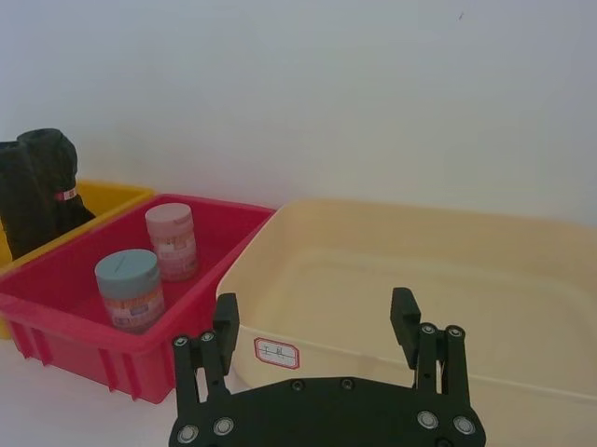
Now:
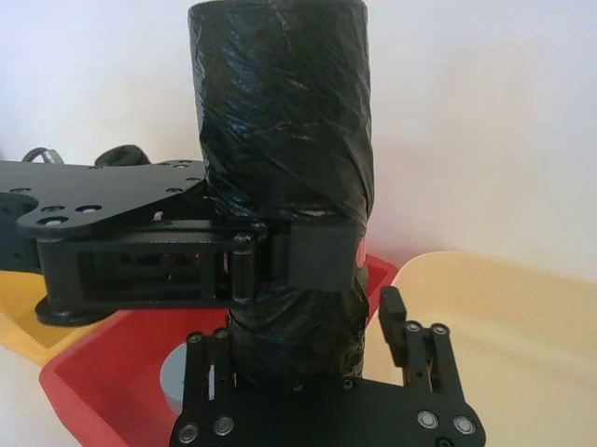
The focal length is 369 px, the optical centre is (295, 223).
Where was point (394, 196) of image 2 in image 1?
[272, 159]
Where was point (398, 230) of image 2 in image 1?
[278, 187]
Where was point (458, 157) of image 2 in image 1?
[310, 125]
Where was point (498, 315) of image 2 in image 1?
[352, 242]
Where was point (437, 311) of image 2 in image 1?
[312, 247]
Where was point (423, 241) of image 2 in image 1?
[296, 193]
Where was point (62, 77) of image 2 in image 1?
out of view
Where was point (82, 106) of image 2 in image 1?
out of view
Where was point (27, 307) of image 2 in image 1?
out of view
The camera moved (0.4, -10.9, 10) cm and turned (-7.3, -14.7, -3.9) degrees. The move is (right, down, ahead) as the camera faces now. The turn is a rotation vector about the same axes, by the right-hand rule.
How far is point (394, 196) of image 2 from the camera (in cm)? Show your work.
Match in image 1: (272, 159)
Lens distortion: small
Corrected for the turn = (272, 159) rotated by (7.3, 14.7, 3.9) degrees = (375, 109)
Shift in y = 109 - 196 = -87 px
Pixels from centre = 109 - 223 = -114 px
Depth = (focal length × move down - pixels from centre × move ahead) / shift = (369 × (-10.9) - (-114) × 10) / (-87) = (-4022.1 - (-1140)) / (-87) = -2882.1 / (-87) = 33.1 cm
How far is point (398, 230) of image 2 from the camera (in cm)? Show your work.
Match in image 1: (278, 187)
Lens distortion: small
Corrected for the turn = (278, 187) rotated by (7.3, 14.7, 3.9) degrees = (379, 139)
Shift in y = 139 - 230 = -91 px
Pixels from centre = 139 - 223 = -84 px
Depth = (focal length × move down - pixels from centre × move ahead) / shift = (369 × (-10.9) - (-84) × 10) / (-91) = (-4022.1 - (-840)) / (-91) = -3182.1 / (-91) = 35.0 cm
